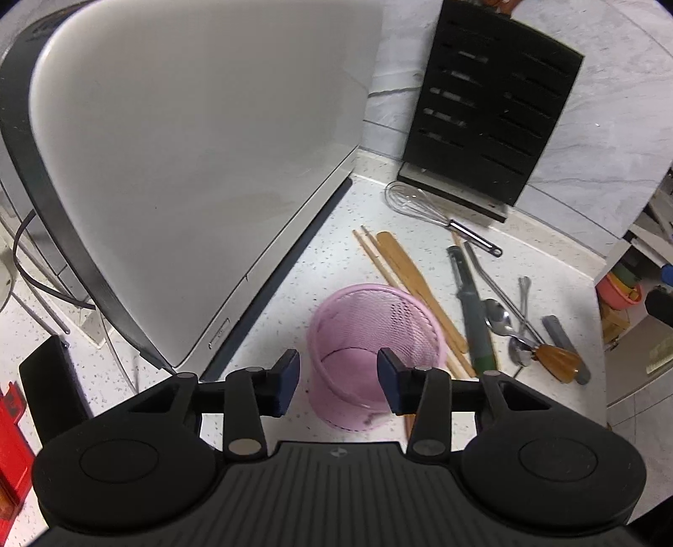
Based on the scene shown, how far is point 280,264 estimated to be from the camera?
0.342 m

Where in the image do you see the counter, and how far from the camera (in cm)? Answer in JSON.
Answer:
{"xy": [295, 285], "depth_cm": 33.1}

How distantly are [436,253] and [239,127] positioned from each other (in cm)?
29.7

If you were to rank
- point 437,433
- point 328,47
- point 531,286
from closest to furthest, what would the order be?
point 437,433, point 328,47, point 531,286

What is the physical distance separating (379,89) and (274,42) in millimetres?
267

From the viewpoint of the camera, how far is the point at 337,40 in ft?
0.683

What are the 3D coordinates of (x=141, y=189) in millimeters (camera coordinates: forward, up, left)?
(112, 40, 84)

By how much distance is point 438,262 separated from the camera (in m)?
0.378

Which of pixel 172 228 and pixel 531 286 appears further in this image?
pixel 531 286

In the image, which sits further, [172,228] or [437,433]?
[172,228]

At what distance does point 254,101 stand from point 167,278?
11.4 cm

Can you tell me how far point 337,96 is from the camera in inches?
10.66

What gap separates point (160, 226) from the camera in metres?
0.134

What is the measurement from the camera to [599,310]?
15.75 inches

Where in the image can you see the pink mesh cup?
[374, 333]

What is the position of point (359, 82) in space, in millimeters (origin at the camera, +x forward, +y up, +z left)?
(309, 229, -26)

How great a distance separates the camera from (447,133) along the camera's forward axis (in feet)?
1.078

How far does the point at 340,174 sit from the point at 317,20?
0.232m

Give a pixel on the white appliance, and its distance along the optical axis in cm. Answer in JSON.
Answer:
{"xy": [189, 147], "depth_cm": 12.9}

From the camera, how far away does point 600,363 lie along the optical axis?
1.004ft
